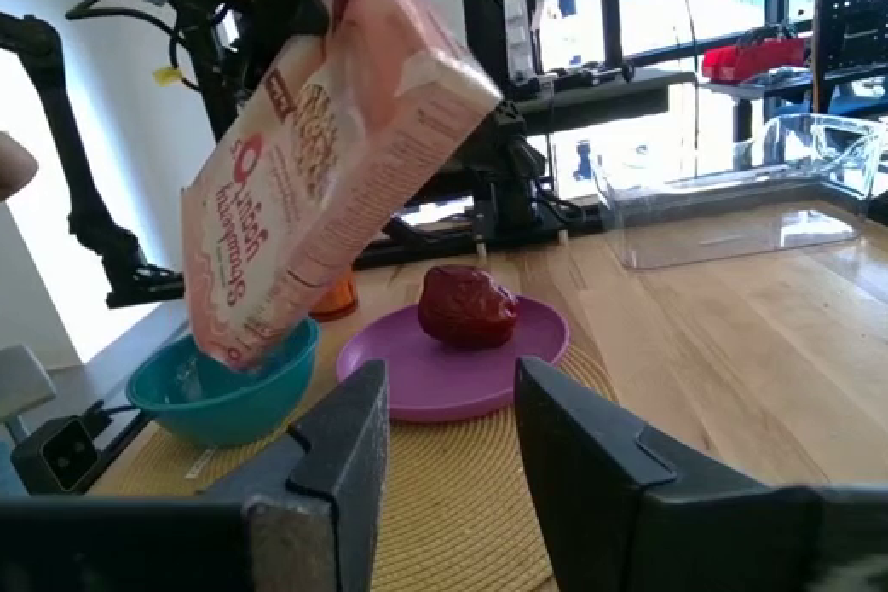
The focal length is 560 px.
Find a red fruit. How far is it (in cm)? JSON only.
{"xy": [467, 306], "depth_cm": 46.0}
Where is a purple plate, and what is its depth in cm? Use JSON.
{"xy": [445, 369], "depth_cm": 47.0}
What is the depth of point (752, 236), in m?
0.586
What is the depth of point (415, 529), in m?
0.318
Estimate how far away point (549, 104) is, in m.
0.998
